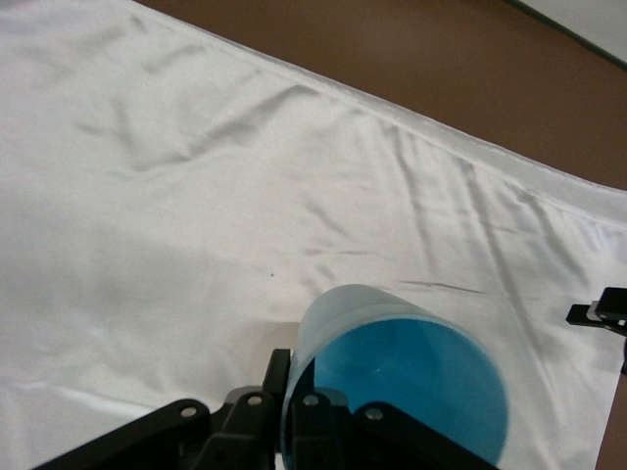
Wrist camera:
How far does the camera sit from the cloth located at (197, 196)? In cm, please. Roughly is fine. Reply in plain English.

By my estimate, the cloth located at (197, 196) is 35 centimetres from the camera.

Please compare the spot at pixel (337, 269) and the spot at pixel (366, 392) and say which is nearer to the camera. Reply in plain English.

The nearer to the camera, of the spot at pixel (337, 269) and the spot at pixel (366, 392), is the spot at pixel (366, 392).

Distance from camera: which is greater, the spot at pixel (348, 277) or the cup located at (402, 383)? Reply in plain English.

Looking at the spot at pixel (348, 277) and the cup located at (402, 383), the one further back is the spot at pixel (348, 277).

Depth estimate for the spot at pixel (379, 45), please. In cm, please. Roughly is fine. Reply in plain English.

The depth of the spot at pixel (379, 45) is 39 centimetres.

distance from camera to the spot at pixel (101, 246)? In cm, please. Roughly is fine. Reply in plain English.

From the viewpoint of this photo, the spot at pixel (101, 246) is 34 centimetres away.

What is the depth value of the spot at pixel (330, 248)? In cm, please. Roughly is fine. Reply in plain English.

The range from the camera to the spot at pixel (330, 248) is 39 centimetres.

